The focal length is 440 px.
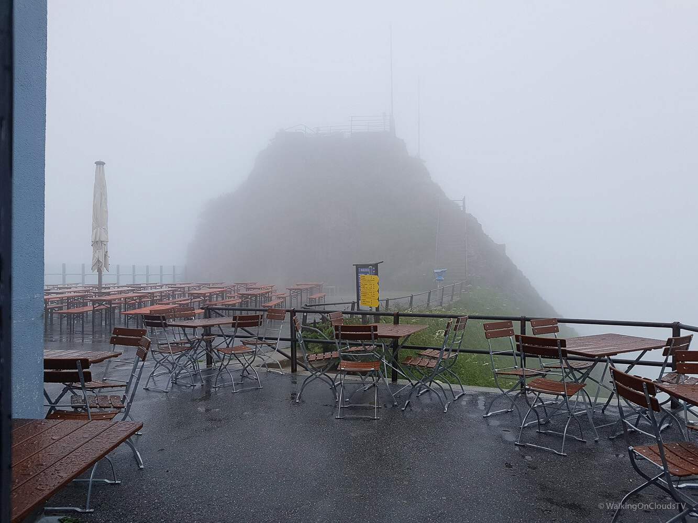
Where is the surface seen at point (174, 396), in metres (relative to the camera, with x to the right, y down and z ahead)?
(-2.26, 1.75, 5.77)

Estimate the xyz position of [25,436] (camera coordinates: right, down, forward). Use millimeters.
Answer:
(-1709, 930, 2352)

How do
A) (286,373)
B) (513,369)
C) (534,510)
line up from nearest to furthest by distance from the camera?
(534,510), (513,369), (286,373)

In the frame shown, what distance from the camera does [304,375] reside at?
6945 mm

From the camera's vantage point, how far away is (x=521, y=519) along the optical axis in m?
2.85

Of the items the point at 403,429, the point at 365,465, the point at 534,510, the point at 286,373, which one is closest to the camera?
the point at 534,510

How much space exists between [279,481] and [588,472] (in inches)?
96.9

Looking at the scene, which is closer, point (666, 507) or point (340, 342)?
point (666, 507)

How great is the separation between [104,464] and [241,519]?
63.3 inches

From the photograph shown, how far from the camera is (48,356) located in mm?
4188

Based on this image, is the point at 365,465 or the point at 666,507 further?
the point at 365,465

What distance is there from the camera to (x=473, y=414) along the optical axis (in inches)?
199

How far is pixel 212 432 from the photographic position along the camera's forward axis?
446cm

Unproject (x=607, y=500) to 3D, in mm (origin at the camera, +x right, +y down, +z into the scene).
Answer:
(1800, 1667, 3100)

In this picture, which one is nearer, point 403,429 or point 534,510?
point 534,510

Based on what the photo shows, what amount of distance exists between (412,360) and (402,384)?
86 centimetres

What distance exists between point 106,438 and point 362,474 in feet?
6.39

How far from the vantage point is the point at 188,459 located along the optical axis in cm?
379

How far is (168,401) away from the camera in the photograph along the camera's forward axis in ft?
18.1

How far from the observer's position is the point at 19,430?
2430 millimetres

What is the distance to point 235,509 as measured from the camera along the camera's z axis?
2.99m

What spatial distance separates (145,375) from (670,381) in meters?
6.88

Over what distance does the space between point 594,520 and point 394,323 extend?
3882mm
